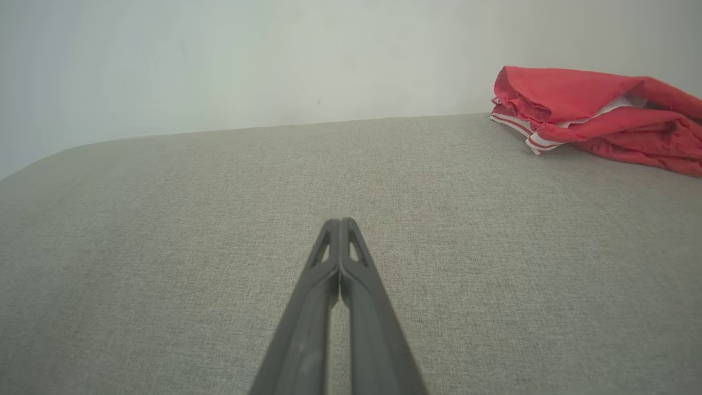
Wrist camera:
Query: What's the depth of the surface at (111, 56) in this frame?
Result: 59 cm
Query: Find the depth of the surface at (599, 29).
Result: 50 cm
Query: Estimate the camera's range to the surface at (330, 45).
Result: 56 cm
